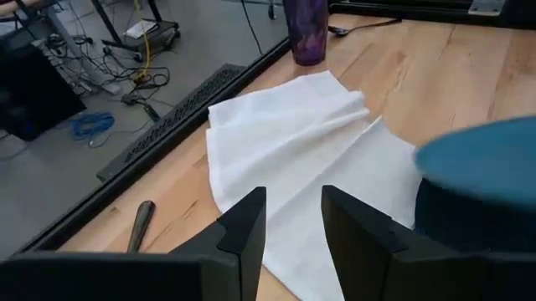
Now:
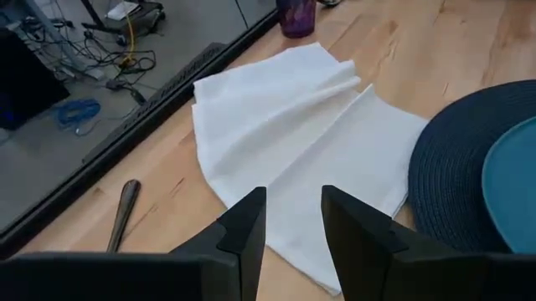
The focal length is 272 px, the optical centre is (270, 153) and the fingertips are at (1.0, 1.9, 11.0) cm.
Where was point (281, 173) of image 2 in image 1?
[289, 200]
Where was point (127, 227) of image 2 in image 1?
[142, 247]
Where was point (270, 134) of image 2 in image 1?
[280, 161]
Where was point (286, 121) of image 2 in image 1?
[296, 149]
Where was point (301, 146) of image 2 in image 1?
[309, 175]
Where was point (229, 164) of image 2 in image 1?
[239, 189]
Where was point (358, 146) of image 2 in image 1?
[366, 177]
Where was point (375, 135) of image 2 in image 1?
[383, 166]
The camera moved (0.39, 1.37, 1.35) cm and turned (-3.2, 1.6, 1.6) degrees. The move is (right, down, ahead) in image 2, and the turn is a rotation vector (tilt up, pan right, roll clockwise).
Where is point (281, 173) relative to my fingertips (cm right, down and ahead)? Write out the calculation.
Match in image 1: (289, 200)
Lens distortion: small
With the camera's turn undone = (289, 200) rotated by (3.2, -1.6, -1.6) degrees = (282, 184)
Shift in y = 184 - 173 = 11 px
Pixels from centre = 184 - 153 = 31 px
Depth = (focal length * move down - pixels from centre * move ahead) / shift = (272 * 1.37 - 31 * 1.35) / 11 = (372.64 - 41.85) / 11 = 330.79 / 11 = 30.1 cm
Right of the camera = (x - centre x) * depth / focal length = (281 - 270) * 30.1 / 272 = 1.2 cm
Down from the camera = (y - centre y) * depth / focal length = (173 - 153) * 30.1 / 272 = 2.2 cm
From the fingertips = (right, down, depth) - fingertips = (1.2, 2.2, 30.1) - (1.0, 1.9, 11.0) = (0.2, 0.3, 19.1) cm
Between the fingers? no
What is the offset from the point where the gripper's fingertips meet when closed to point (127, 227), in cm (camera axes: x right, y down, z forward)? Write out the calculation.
Match in image 1: (142, 247)
Lens distortion: small
With the camera's turn undone = (142, 247) rotated by (3.2, -1.6, -1.6) degrees = (137, 235)
Shift in x = 137 - 127 = 10 px
Pixels from centre = 137 - 270 = -133 px
Depth = (focal length * move right - pixels from centre * move ahead) / shift = (272 * 0.39 - (-133) * 1.35) / 10 = (106.08 - (-179.55)) / 10 = 285.63 / 10 = 28.6 cm
Right of the camera = (x - centre x) * depth / focal length = (127 - 270) * 28.6 / 272 = -15.0 cm
Down from the camera = (y - centre y) * depth / focal length = (227 - 153) * 28.6 / 272 = 7.8 cm
From the fingertips = (right, down, depth) - fingertips = (-15.0, 7.8, 28.6) - (1.0, 1.9, 11.0) = (-16.0, 5.9, 17.6) cm
Between the fingers? no
